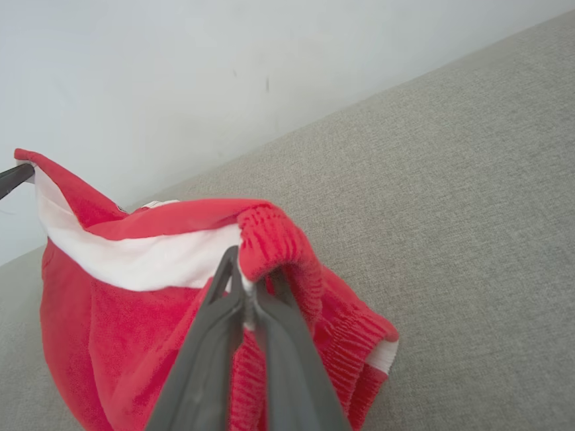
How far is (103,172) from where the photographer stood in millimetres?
525

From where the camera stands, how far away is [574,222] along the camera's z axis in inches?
6.49

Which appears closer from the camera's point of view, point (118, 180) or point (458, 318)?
point (458, 318)

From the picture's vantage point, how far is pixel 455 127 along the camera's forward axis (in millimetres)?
241

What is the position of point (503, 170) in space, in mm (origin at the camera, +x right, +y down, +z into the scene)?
(126, -26, 199)

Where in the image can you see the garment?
[120, 314]

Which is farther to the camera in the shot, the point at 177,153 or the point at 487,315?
the point at 177,153

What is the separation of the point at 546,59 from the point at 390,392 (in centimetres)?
27.1

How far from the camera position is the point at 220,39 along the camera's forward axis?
0.402 metres

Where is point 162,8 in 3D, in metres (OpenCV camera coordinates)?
(-0.148, -0.246, 0.372)

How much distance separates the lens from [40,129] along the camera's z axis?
46.2 centimetres

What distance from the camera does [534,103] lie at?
228 millimetres

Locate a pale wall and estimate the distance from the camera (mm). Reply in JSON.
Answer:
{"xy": [167, 63], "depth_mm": 416}

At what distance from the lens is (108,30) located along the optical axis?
0.381m

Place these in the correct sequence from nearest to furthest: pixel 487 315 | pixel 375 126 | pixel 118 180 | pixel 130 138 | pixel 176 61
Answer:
pixel 487 315, pixel 375 126, pixel 176 61, pixel 130 138, pixel 118 180

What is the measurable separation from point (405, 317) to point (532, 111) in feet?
0.548

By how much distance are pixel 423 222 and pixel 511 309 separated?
6.3cm

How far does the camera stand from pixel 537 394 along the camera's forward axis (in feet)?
0.424

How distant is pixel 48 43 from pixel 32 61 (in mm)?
40
